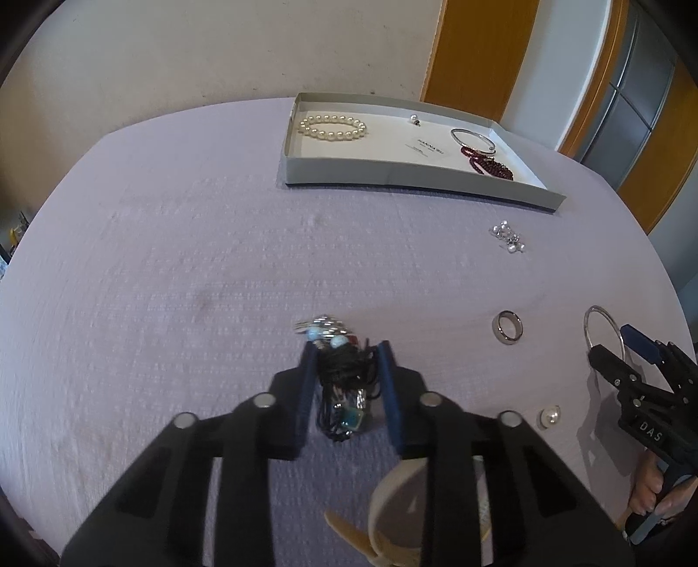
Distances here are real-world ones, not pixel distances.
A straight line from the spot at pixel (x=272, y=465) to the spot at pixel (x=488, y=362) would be 12.7 cm long.
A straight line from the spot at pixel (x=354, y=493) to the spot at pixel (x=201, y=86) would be 53.5 cm long.
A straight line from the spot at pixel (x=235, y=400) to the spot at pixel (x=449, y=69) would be 49.6 cm long.
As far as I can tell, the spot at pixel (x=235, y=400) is 11.2 cm from the camera.
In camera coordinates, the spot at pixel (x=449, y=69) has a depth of 30.2 cm.
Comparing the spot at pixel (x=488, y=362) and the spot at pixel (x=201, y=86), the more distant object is the spot at pixel (x=201, y=86).
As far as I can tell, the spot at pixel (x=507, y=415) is 6.5 cm from the camera.
